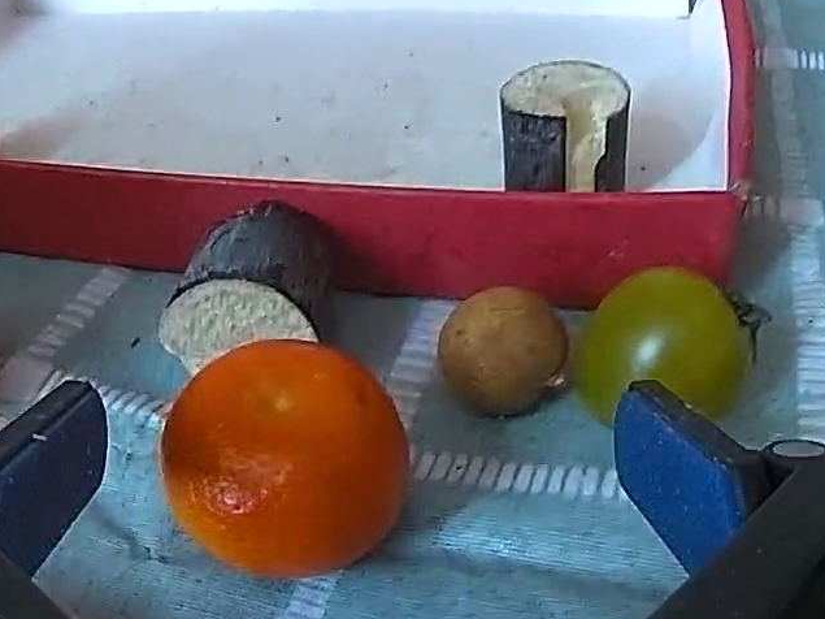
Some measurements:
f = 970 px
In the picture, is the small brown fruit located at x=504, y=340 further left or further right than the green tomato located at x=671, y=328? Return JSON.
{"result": "left"}
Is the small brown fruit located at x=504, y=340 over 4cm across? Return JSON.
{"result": false}
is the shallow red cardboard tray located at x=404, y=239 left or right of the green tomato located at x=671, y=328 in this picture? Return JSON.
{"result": "left"}
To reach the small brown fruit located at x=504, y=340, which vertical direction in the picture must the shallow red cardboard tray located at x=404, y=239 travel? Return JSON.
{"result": "down"}
